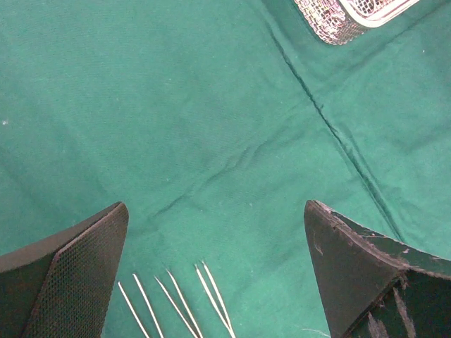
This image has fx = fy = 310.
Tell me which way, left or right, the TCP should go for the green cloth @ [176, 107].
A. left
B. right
A.

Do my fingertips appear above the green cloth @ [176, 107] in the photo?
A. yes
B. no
B.

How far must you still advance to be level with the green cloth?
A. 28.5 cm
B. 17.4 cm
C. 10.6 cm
B.

